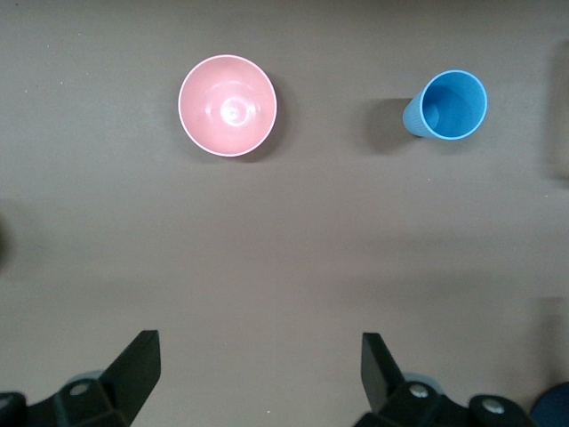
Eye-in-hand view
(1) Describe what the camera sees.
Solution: A pink bowl and a blue cup sit apart on a plain grey surface. Two black gripper fingers reach in from the bottom edge, and part of a dark blue round object shows in the lower right corner.
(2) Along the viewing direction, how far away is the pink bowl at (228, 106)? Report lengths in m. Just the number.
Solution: 0.509
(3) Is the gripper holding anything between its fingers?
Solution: No, nothing is between them.
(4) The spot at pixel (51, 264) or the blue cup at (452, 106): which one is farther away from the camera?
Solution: spot at pixel (51, 264)
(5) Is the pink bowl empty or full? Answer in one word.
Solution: Empty
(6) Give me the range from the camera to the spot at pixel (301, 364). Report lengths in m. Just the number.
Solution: 0.577
